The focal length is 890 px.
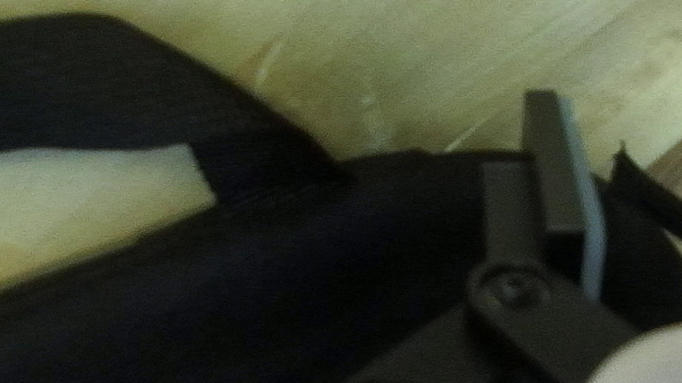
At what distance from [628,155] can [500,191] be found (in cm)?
8.7

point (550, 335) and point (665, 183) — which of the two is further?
point (665, 183)

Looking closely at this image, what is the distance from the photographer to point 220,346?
0.180 m

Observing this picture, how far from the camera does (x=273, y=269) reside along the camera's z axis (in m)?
0.174

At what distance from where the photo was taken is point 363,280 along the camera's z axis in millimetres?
184

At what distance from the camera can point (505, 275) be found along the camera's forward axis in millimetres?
115

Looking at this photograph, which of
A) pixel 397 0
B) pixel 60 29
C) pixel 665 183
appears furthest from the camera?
pixel 665 183

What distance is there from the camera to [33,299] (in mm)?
168

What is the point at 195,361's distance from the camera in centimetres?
18.0

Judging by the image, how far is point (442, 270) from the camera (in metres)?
0.192

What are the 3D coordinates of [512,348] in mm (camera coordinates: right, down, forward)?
(21, 19, 106)

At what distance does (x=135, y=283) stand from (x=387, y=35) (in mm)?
64

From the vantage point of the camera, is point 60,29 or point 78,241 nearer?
point 60,29

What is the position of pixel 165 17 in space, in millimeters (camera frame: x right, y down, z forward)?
(-28, -29, 147)

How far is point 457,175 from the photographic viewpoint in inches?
7.28

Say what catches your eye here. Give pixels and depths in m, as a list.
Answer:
- strap [3,63]: 0.136 m

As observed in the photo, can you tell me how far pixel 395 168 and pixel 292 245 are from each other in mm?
26

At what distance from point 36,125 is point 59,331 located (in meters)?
0.041
